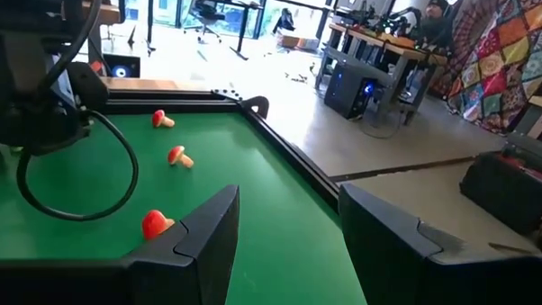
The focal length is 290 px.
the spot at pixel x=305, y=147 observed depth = 235.4 centimetres
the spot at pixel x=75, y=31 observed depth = 23.5 centimetres
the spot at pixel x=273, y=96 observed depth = 319.5 centimetres
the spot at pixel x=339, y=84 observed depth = 319.9 centimetres
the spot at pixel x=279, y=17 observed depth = 408.1 centimetres
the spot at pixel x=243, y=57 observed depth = 398.4 centimetres
